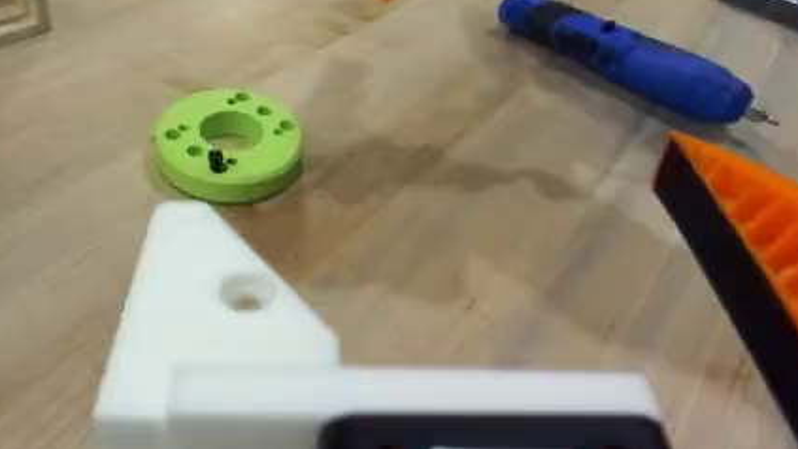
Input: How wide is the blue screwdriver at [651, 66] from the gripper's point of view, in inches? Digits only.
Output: 1.6
